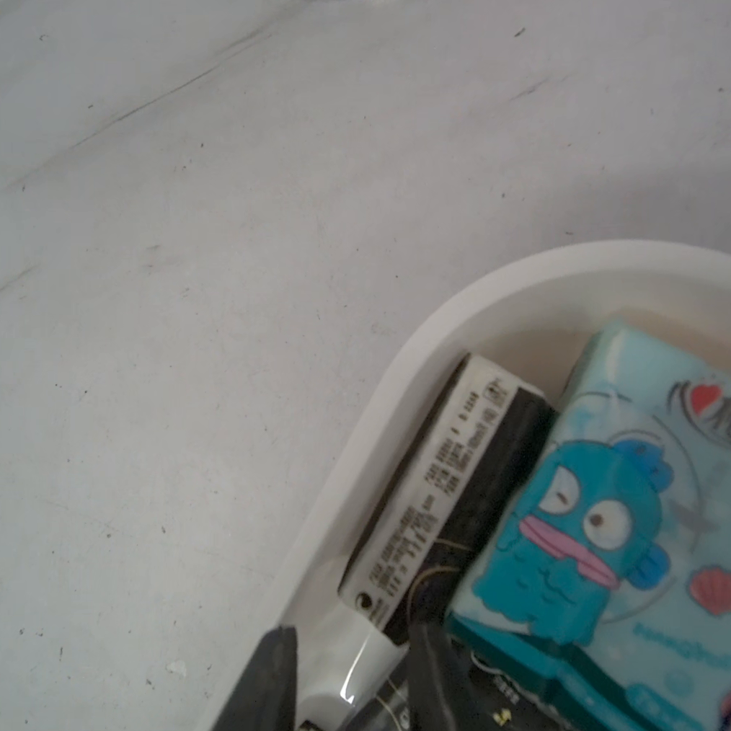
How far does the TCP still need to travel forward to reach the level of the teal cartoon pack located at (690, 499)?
1.2 centimeters
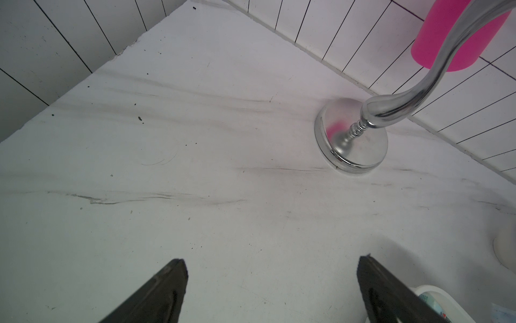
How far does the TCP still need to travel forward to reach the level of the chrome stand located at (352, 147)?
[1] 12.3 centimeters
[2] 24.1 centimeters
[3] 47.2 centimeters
2
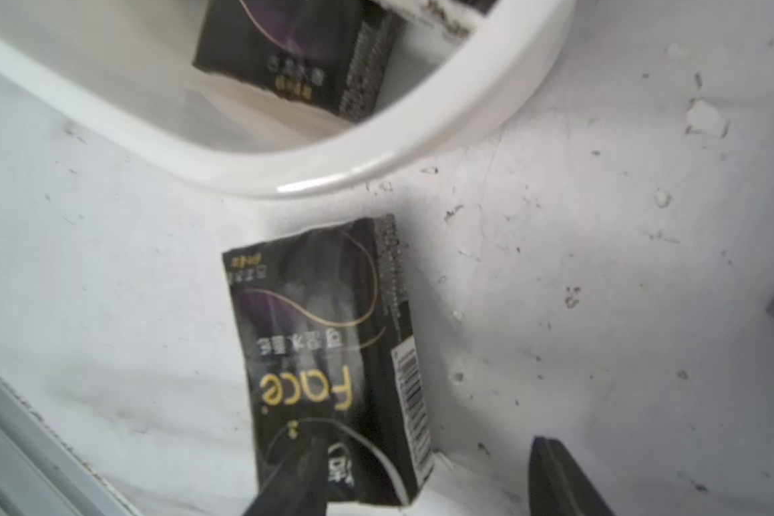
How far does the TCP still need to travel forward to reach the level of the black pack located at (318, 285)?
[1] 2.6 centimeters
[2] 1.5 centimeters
1
